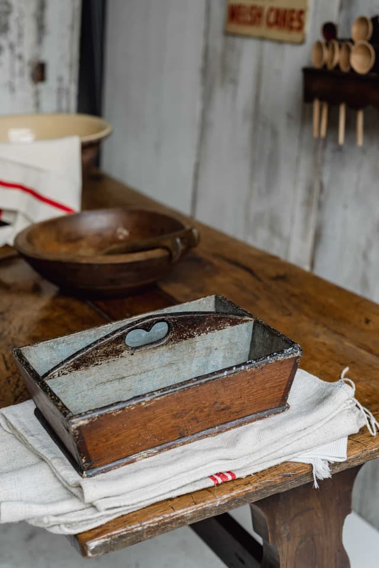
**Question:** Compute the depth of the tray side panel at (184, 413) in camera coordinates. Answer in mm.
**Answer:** It's 1524 mm away.

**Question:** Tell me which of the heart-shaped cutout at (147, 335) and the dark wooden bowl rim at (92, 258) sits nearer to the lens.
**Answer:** The heart-shaped cutout, by the look of it.

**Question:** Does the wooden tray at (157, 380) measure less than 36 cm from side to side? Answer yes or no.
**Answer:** yes

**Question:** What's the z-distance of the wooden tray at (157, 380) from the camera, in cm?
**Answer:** Estimated at 165.5 cm.

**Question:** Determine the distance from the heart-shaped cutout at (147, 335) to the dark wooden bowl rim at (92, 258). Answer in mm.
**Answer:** Estimated: 373 mm.

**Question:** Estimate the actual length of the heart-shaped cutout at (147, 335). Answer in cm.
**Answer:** It's 6.9 cm long.

